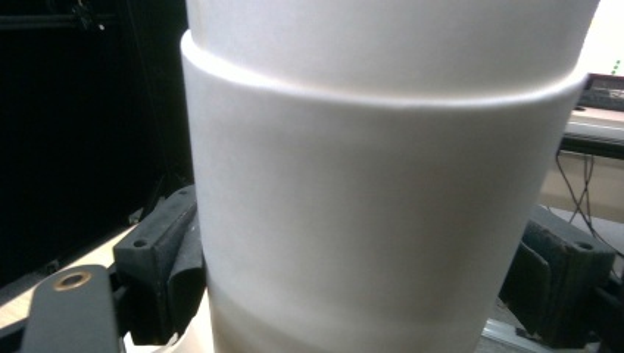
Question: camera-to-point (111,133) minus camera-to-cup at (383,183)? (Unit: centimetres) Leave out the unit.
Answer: 121.3

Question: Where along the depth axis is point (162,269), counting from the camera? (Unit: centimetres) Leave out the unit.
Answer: 6.6

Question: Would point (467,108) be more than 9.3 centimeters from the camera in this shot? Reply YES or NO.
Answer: NO

